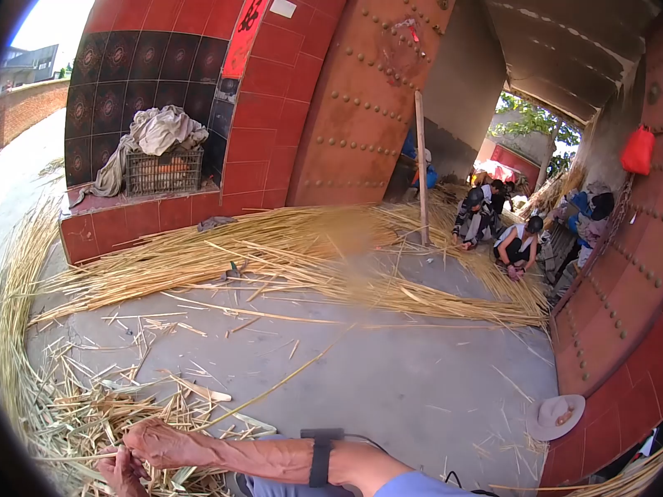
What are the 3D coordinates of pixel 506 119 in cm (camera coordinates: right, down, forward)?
(358.3, -263.9, 384.2)

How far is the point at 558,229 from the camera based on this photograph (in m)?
1.98

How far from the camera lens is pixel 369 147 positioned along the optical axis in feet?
5.96

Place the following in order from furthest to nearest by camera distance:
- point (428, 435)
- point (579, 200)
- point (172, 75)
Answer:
point (579, 200), point (172, 75), point (428, 435)

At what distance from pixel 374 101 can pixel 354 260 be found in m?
1.12

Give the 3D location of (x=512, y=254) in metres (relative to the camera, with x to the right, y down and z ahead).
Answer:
(1.492, 0.069, 1.718)

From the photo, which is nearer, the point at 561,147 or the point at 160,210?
the point at 160,210

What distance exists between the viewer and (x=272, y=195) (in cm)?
155.8

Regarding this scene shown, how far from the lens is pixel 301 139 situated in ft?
4.89

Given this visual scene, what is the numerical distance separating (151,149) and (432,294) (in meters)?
1.64

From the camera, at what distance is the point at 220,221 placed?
4.297ft

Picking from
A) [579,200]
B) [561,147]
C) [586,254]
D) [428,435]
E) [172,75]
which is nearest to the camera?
[428,435]

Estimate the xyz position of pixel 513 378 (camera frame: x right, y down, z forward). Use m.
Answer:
(0.930, 0.702, 0.949)

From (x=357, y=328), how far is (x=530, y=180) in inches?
238.48

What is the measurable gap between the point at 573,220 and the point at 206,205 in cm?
276.6

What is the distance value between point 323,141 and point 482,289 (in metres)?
1.50

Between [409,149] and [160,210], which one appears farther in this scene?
[409,149]

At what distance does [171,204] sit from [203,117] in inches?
22.53

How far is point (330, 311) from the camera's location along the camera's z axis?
114.4cm

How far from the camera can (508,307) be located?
1.39 meters

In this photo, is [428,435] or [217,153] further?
[217,153]

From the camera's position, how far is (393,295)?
1.31m

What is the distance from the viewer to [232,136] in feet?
3.73
